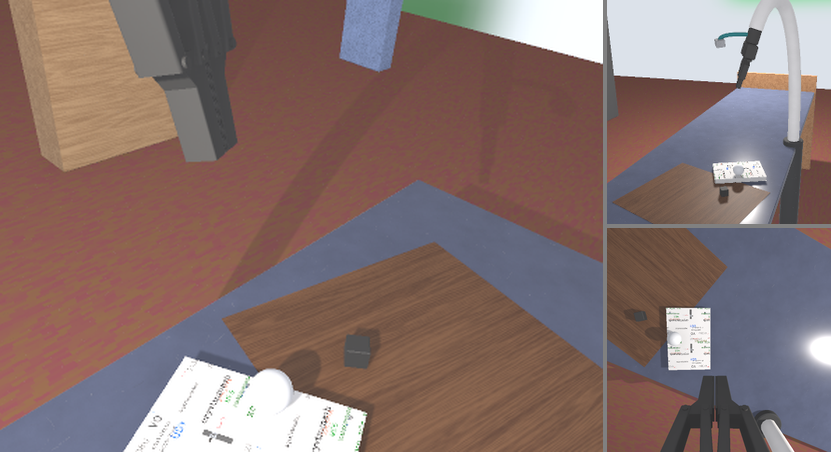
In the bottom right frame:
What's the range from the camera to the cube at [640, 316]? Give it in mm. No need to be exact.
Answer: 416 mm
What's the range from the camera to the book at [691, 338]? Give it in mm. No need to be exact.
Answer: 445 mm
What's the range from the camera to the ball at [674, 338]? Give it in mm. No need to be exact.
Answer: 402 mm
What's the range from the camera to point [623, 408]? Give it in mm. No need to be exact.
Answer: 1123 mm
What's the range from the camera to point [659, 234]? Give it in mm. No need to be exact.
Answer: 416 mm
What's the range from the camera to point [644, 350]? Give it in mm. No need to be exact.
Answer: 453 mm
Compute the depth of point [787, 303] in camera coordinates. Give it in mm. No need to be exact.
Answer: 476 mm
